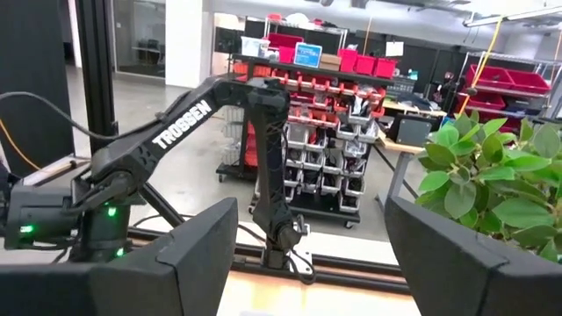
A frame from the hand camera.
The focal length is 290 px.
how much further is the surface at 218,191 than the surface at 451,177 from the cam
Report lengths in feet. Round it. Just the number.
8
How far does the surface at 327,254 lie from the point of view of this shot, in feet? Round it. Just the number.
2
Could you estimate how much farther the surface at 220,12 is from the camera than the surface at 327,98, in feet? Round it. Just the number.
9
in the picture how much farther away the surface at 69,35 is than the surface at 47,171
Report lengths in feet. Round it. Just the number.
8
